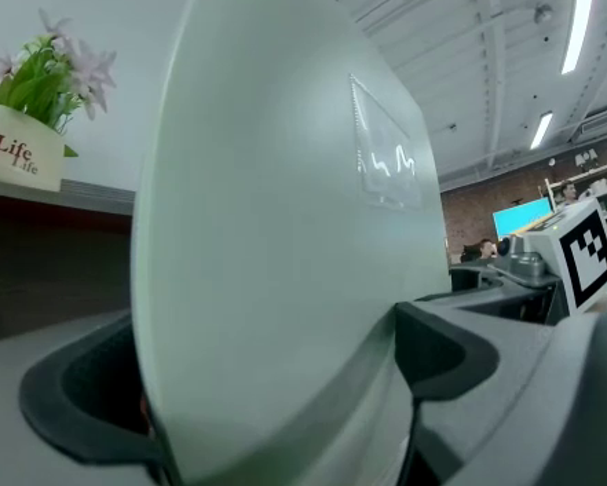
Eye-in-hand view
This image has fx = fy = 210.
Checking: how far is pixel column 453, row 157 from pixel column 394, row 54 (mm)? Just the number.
3512
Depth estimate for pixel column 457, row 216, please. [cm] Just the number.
493.0
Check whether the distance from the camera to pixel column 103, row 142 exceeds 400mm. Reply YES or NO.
NO.
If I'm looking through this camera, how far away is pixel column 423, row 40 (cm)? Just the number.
128.4
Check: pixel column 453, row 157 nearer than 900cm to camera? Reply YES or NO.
YES.
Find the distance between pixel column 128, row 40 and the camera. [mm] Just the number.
216
